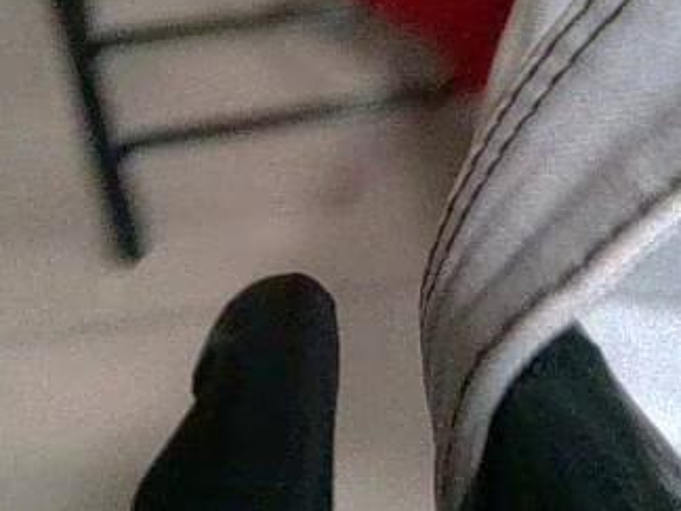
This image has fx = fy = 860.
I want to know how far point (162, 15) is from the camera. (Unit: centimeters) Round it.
Roughly 88 centimeters

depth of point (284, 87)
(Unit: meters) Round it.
Roughly 0.87 meters

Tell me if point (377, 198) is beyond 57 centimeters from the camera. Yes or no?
Yes

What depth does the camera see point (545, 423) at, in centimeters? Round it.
Roughly 6 centimeters

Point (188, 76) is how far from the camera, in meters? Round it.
Roughly 0.85 meters

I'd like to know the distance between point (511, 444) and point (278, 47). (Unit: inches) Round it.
Roughly 34 inches

